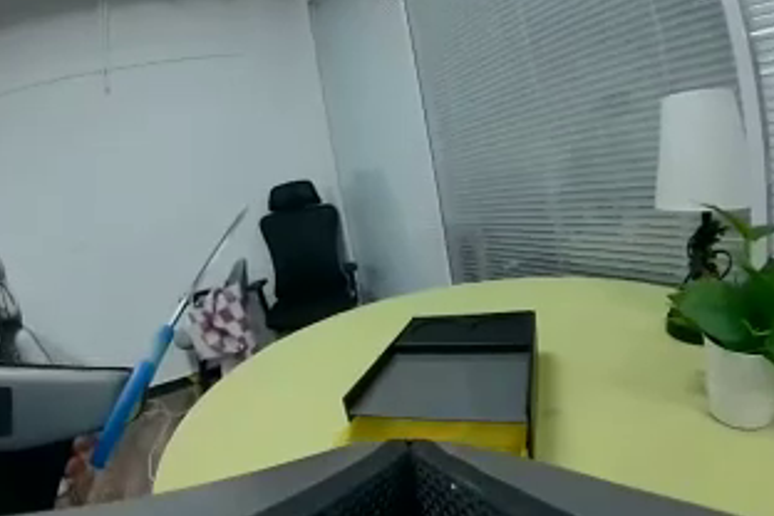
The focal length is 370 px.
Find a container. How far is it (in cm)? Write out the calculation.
Pixel: (450, 375)
Endpoints: (355, 383), (534, 383)
Apparent size = 534 - 355 = 179 px
Physical size: about 21.0 cm
Distance from the camera = focal length * physical size / apparent size = 370 * 21.0 / 179 = 43.4 cm
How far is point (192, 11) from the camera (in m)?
2.01
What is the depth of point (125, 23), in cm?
182.7
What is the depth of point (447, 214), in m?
1.47
